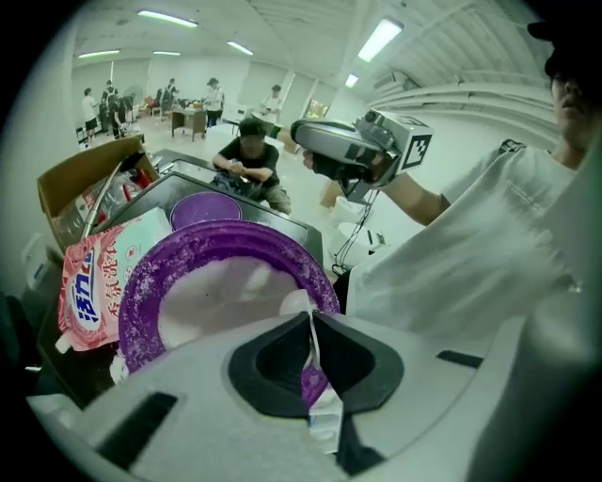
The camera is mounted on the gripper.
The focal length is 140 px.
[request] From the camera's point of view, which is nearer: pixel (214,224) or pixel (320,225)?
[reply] pixel (214,224)
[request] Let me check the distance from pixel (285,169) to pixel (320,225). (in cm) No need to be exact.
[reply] 190
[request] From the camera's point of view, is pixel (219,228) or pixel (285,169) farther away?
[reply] pixel (285,169)
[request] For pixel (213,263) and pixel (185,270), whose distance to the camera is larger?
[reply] pixel (213,263)
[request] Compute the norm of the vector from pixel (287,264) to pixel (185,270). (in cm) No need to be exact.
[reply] 11
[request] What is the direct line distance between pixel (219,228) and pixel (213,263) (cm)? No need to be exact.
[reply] 5
